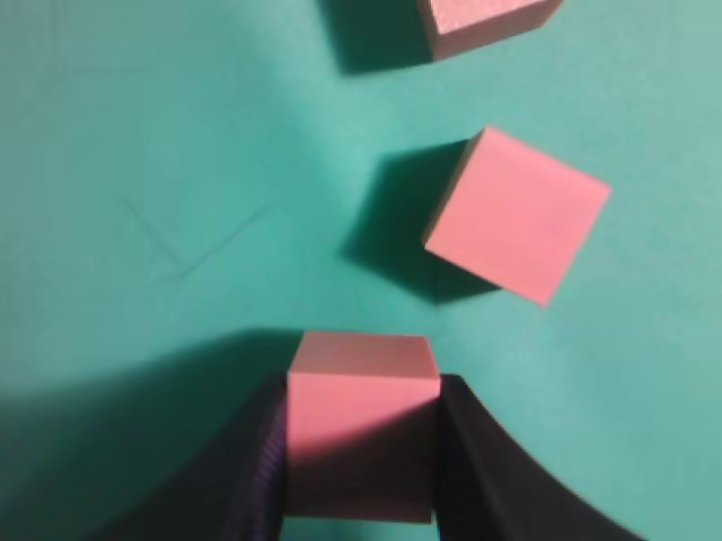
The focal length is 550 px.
[request] What's the distance between the surface at (x=618, y=473) and the surface at (x=487, y=54), in centimetres?
[reply] 12.3
[request] What's the range from the camera to the surface at (x=487, y=54), in centimetres?
[reply] 14.6
[request] i need the depth for the surface at (x=147, y=173)
[centimetres]
[reply] 15.6
